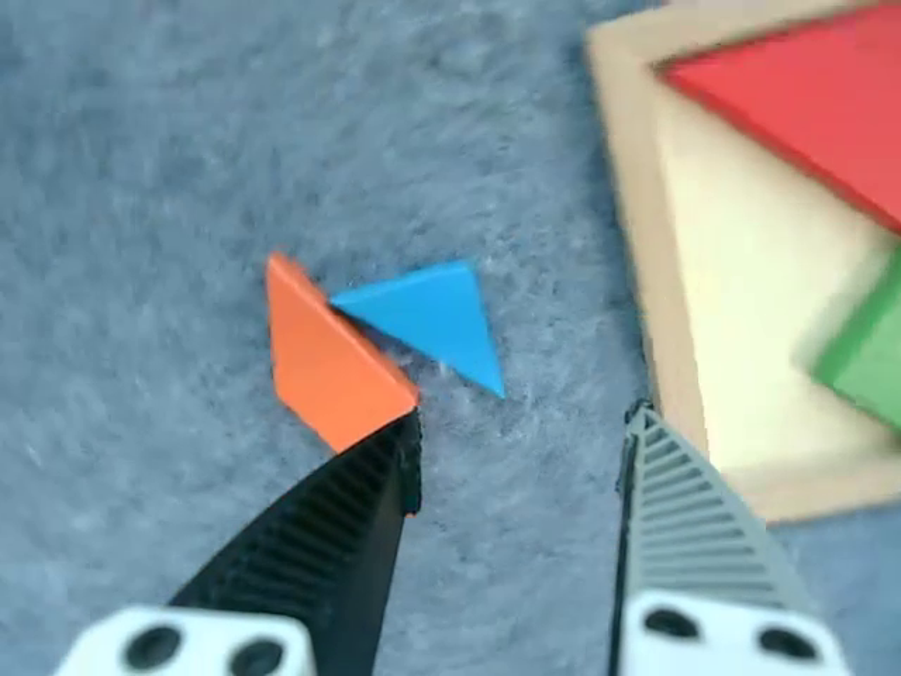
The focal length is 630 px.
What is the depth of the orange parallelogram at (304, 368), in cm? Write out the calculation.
Actual span ≈ 2.5 cm
Opposite edges: (277, 395), (350, 324)
Span in the image = sqrt((350 - 277)^2 + (395 - 324)^2) = 102 px
Distance from the camera = focal length * actual span / span in the image = 630 * 2.5 / 102 = 15.4 cm
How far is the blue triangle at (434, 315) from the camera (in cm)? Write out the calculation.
Actual span ≈ 2.4 cm
Opposite edges: (416, 350), (464, 261)
Span in the image = sqrt((464 - 416)^2 + (350 - 261)^2) = 101 px
Distance from the camera = focal length * actual span / span in the image = 630 * 2.4 / 101 = 15.0 cm
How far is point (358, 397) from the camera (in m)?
0.157
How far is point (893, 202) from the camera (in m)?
0.140
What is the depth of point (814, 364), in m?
0.157
